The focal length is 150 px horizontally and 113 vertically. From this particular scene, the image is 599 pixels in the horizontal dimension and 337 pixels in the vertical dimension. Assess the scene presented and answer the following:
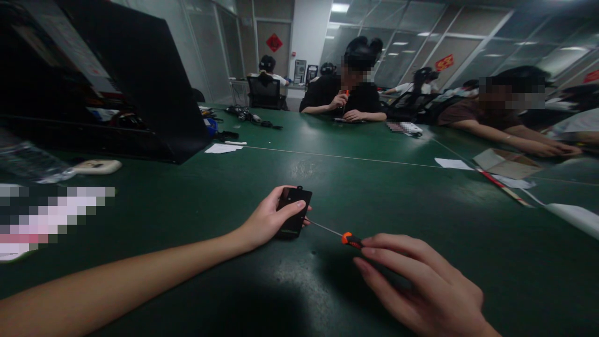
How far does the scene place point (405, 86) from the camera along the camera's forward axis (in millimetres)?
2126

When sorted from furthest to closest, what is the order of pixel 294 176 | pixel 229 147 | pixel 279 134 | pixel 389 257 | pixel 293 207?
pixel 279 134 > pixel 229 147 > pixel 294 176 > pixel 293 207 > pixel 389 257

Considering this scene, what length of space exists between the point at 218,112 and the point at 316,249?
92.2 centimetres

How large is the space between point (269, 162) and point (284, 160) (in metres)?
0.05

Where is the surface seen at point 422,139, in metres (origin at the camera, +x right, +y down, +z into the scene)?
(0.665, -0.203, 0.762)

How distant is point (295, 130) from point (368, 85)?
2.332ft

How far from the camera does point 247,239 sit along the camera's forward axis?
207 mm

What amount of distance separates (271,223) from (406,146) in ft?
2.41

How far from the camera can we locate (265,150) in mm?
529

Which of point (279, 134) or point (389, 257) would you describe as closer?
point (389, 257)

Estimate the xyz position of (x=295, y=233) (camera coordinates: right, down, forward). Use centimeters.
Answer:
(0.4, 13.6, 23.6)

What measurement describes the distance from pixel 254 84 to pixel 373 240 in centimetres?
262.9

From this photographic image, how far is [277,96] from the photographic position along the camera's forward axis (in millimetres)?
2178

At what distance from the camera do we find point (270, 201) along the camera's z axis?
254mm

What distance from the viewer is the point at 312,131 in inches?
28.33

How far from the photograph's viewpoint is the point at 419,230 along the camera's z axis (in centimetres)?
29.5

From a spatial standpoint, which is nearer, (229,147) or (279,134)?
(229,147)

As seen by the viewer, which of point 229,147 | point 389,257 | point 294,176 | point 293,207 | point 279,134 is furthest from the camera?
point 279,134

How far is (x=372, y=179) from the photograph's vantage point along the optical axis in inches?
16.66

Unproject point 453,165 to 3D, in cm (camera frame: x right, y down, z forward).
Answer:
(58.9, -1.8, 54.3)

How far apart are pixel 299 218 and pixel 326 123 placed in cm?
79.2

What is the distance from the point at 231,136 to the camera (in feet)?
1.92
